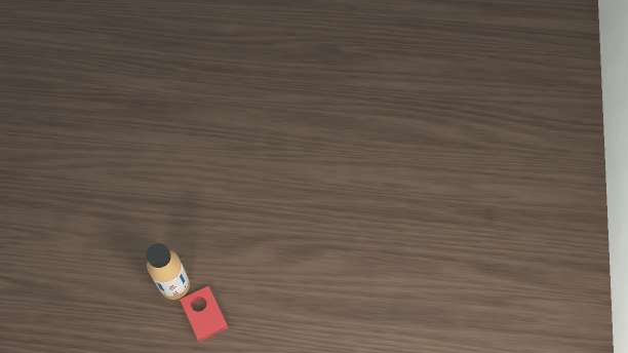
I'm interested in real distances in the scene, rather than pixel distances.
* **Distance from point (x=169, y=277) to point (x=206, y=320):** 4 inches
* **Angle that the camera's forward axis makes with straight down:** 28 degrees
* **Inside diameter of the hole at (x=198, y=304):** 1 inch
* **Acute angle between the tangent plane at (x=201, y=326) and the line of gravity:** 90 degrees
